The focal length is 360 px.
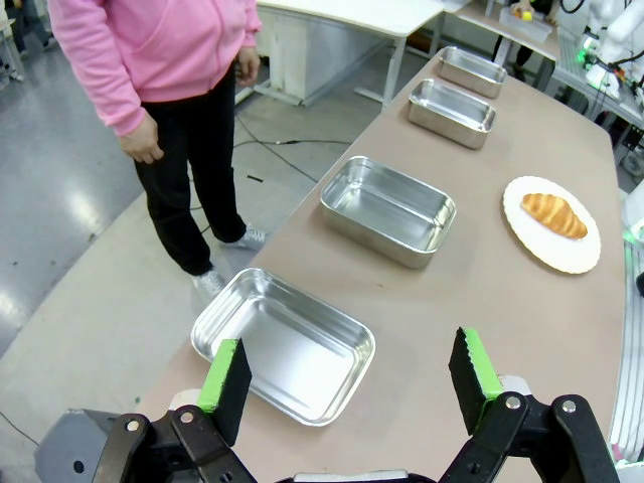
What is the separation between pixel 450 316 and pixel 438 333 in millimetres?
33

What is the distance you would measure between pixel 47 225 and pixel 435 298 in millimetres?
1934

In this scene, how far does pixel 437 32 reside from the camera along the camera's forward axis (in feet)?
8.405

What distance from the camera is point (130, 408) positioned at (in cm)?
109.0

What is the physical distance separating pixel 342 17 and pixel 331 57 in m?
1.248

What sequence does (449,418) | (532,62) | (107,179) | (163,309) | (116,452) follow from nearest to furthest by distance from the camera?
1. (116,452)
2. (449,418)
3. (163,309)
4. (107,179)
5. (532,62)

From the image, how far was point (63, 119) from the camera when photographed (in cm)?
206.3

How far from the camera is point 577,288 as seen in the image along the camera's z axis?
52.5 cm

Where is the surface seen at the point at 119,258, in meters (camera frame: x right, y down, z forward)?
(-0.943, -0.008, 1.447)

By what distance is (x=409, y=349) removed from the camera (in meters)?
0.450

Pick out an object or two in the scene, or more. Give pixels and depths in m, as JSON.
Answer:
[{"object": "bread", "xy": [552, 215], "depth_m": 0.577}]

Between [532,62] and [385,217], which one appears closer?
[385,217]

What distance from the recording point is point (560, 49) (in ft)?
4.915

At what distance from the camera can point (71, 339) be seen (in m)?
1.203

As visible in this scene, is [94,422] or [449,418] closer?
[449,418]

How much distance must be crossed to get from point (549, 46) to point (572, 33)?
102.8 centimetres

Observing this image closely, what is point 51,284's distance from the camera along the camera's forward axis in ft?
4.364

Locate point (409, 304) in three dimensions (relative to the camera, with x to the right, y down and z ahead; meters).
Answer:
(0.109, 0.061, 0.487)
